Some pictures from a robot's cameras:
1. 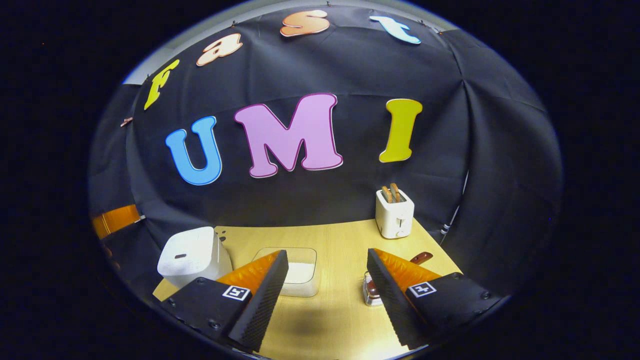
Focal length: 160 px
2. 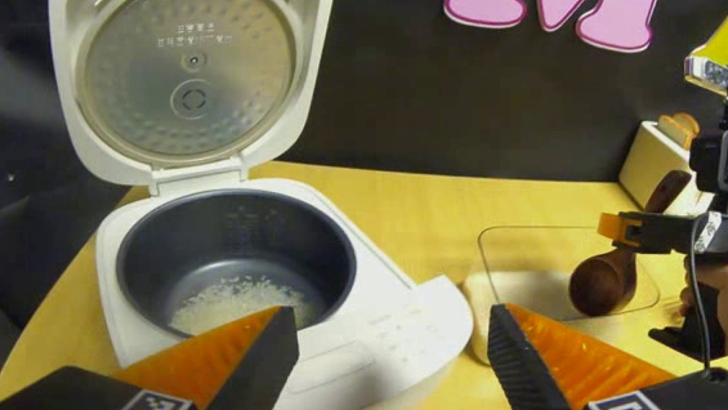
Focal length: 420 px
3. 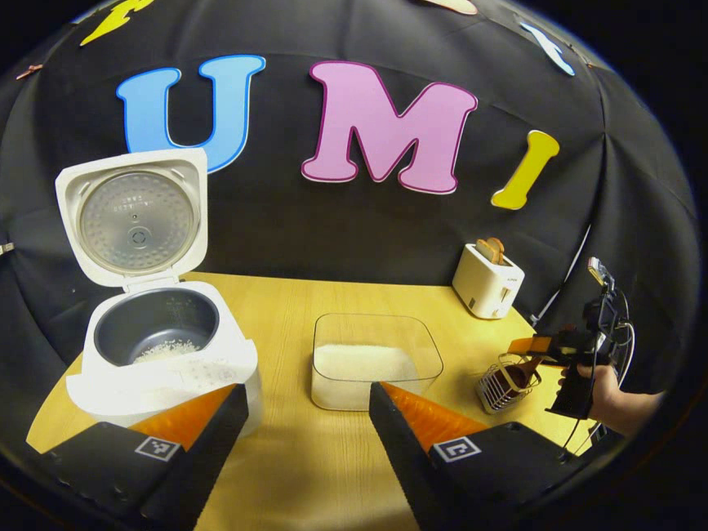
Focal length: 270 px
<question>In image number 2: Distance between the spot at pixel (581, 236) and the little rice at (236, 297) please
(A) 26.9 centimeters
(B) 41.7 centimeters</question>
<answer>(B)</answer>
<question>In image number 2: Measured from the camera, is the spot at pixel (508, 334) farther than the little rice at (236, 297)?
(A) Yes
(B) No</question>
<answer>(B)</answer>
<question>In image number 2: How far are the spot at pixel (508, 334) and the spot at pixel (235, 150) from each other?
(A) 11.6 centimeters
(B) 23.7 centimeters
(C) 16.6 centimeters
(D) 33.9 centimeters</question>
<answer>(D)</answer>
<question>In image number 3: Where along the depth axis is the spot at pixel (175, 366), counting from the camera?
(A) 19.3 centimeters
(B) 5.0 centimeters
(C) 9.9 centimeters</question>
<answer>(A)</answer>
